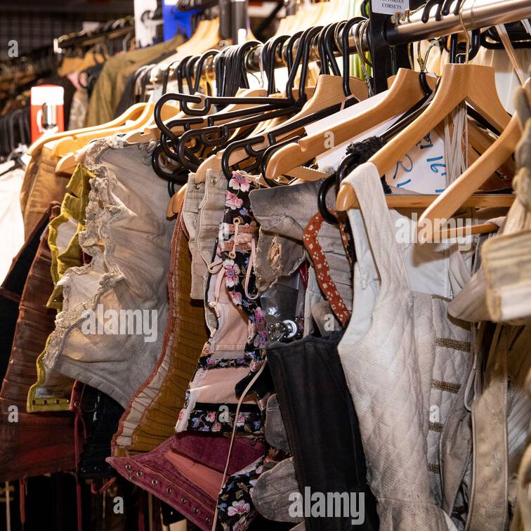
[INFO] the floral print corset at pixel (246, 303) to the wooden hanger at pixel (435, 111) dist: 0.35 metres
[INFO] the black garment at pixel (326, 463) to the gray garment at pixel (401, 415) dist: 0.11 metres
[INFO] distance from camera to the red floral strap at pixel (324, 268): 1.77 metres
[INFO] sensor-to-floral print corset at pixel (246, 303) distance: 1.89 metres
